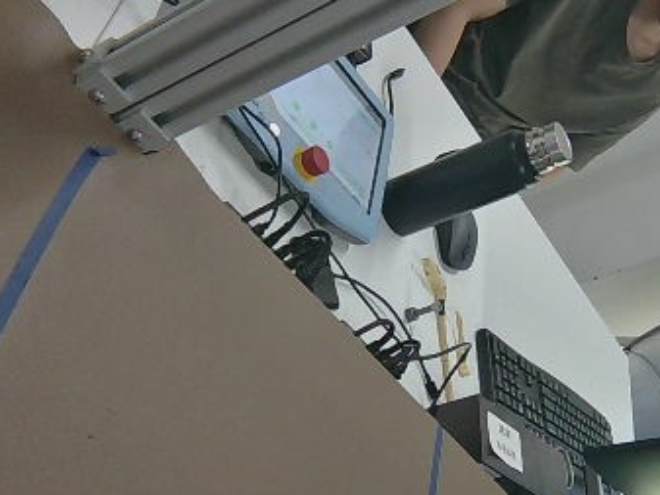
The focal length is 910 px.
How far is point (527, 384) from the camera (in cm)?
126.2
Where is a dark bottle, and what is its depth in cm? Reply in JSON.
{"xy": [494, 169], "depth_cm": 101.3}
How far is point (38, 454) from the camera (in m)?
0.448
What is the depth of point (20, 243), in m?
0.477
